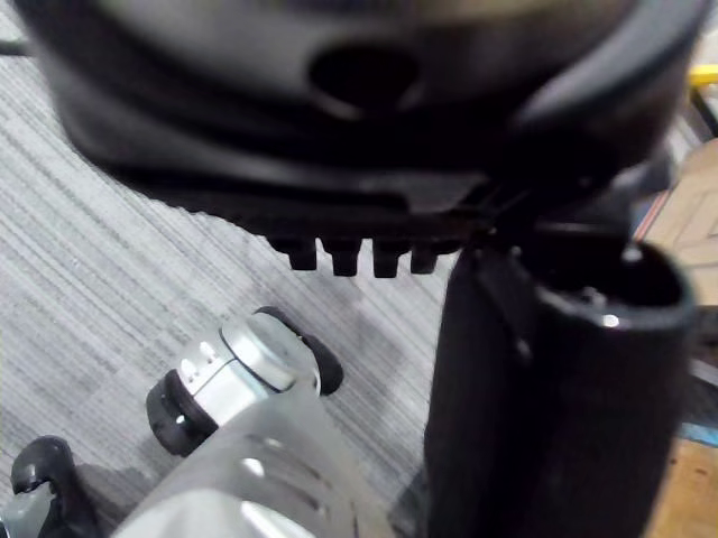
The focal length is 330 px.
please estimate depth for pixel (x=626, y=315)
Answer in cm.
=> 4.4
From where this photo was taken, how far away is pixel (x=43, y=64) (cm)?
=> 4.1
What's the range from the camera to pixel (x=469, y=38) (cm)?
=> 3.8
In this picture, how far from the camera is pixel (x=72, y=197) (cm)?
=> 48.7
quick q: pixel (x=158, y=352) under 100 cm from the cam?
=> yes
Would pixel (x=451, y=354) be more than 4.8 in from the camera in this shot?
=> no
